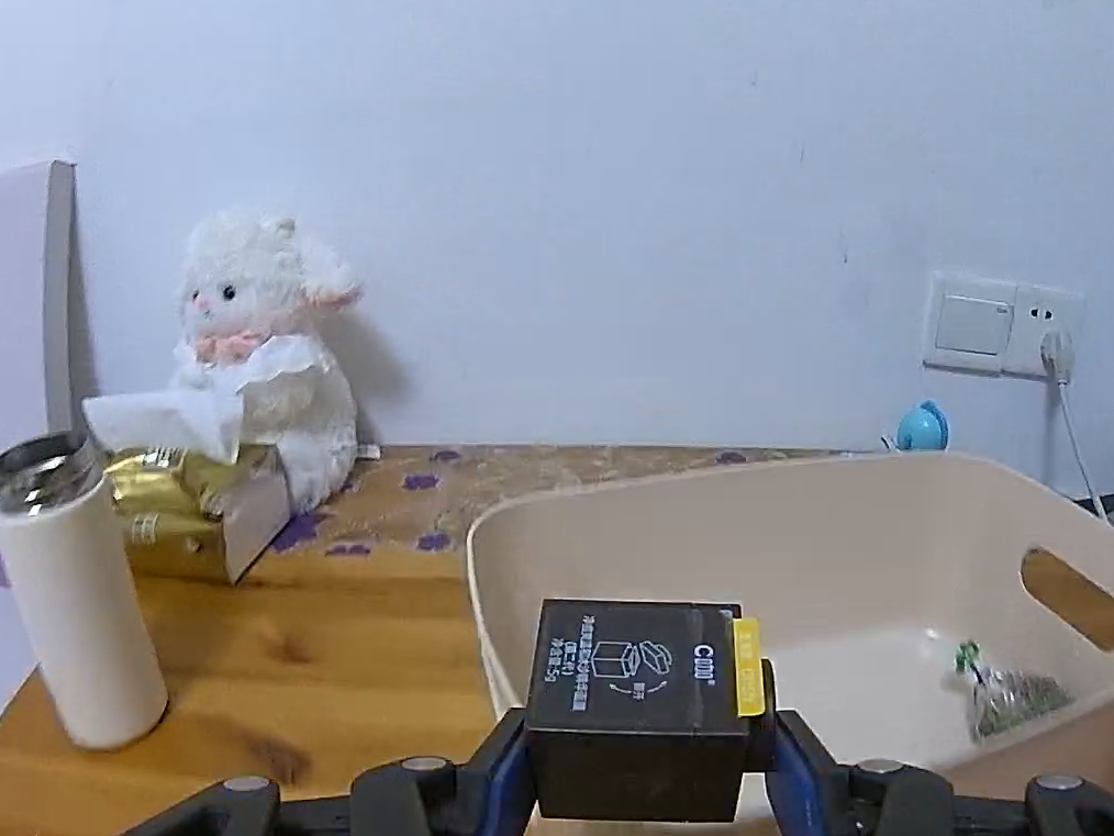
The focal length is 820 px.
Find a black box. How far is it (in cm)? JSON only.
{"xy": [638, 729], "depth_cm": 13.1}
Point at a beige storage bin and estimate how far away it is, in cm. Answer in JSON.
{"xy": [864, 566], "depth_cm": 44.5}
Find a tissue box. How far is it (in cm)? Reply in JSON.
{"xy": [199, 516], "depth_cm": 47.4}
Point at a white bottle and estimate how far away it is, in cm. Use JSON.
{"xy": [52, 516], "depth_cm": 28.6}
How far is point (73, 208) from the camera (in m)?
0.554
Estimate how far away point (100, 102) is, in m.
0.516
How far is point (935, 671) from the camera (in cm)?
44.3
